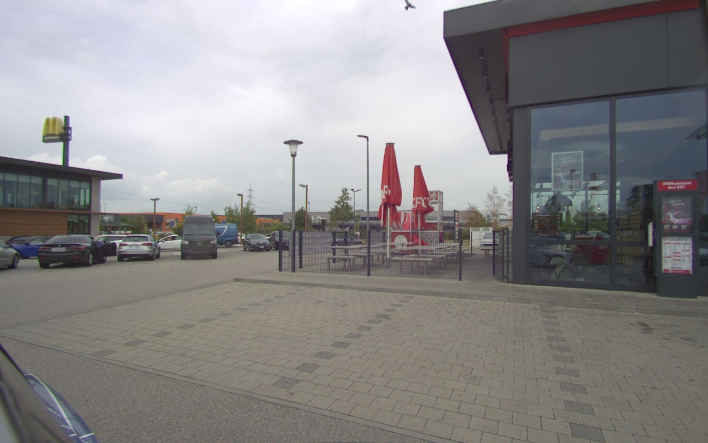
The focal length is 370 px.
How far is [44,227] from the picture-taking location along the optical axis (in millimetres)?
43835

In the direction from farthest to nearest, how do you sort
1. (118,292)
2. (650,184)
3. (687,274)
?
1. (118,292)
2. (650,184)
3. (687,274)

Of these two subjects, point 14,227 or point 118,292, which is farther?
point 14,227

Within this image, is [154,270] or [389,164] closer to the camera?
[389,164]

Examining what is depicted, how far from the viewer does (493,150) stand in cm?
2239

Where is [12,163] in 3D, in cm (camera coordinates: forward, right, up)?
(3978, -3633, 593)

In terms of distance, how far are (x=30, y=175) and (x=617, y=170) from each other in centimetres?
5526

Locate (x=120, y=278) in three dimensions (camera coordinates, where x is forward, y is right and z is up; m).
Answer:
(11.75, -7.27, -1.79)

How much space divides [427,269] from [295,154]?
554 cm

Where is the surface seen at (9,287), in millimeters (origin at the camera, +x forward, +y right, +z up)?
(10087, -9291, -1781)

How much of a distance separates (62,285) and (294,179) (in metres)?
7.03

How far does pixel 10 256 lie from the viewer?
15.5m

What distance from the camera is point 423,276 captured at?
972cm

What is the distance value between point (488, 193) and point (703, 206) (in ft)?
188

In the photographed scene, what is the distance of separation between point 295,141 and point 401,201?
405cm

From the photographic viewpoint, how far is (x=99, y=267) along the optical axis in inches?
641

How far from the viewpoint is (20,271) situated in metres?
14.7

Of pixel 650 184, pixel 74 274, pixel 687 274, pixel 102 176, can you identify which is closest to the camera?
pixel 687 274

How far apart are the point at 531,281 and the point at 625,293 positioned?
5.61 feet

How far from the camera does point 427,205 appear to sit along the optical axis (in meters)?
16.5

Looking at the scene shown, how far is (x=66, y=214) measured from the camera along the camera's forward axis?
151 ft

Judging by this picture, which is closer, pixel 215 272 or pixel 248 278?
pixel 248 278

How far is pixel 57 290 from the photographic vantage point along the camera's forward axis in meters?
9.12
